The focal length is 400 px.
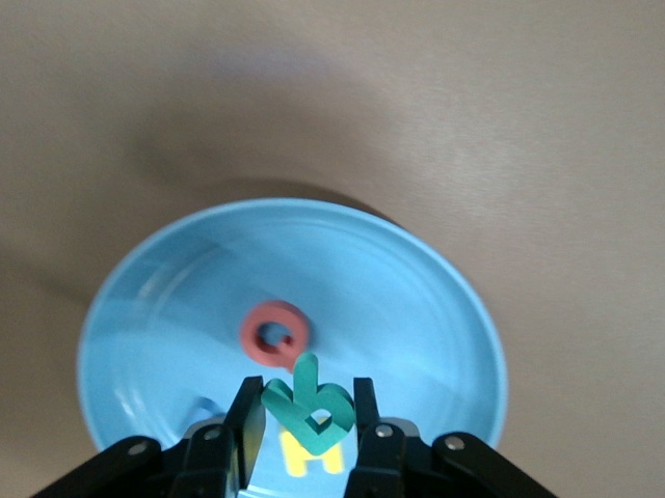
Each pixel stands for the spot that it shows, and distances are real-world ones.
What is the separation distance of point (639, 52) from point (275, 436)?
24.4cm

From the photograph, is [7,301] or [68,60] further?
[7,301]

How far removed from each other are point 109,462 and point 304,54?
0.156 metres

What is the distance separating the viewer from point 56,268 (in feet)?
0.635

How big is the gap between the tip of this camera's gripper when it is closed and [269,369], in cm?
4.6

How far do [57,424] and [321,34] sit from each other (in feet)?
0.802

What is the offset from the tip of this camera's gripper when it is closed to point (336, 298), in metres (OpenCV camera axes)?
(0.011, -0.037, 0.028)

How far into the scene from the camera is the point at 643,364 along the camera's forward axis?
0.203m

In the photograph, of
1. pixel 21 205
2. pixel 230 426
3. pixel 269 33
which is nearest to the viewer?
pixel 230 426

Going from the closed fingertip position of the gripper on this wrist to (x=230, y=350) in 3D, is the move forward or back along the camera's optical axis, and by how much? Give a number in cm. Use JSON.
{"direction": "forward", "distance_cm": 3.7}

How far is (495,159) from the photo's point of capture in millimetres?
176

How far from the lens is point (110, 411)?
196 millimetres

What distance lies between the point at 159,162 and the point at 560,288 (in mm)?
196

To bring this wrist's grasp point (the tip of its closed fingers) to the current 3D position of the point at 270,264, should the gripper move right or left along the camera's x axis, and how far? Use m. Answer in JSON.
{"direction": "left", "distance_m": 0.019}

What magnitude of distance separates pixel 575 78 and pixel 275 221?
0.454 ft

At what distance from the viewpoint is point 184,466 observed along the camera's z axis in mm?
101

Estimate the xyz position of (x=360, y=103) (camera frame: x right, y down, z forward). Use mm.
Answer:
(11, -63, 170)

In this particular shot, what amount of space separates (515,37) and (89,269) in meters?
0.217

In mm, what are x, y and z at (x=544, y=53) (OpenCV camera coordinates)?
(86, -81, 163)

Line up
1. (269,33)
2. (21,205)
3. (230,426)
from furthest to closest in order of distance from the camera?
(21,205)
(269,33)
(230,426)

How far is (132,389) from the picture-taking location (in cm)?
20.1

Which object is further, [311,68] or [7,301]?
[7,301]

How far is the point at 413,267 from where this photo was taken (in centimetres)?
18.1

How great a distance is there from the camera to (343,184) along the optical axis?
180 mm

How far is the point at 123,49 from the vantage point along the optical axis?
0.165m

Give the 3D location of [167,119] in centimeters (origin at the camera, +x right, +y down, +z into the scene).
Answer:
(-7.2, -5.7, 17.3)
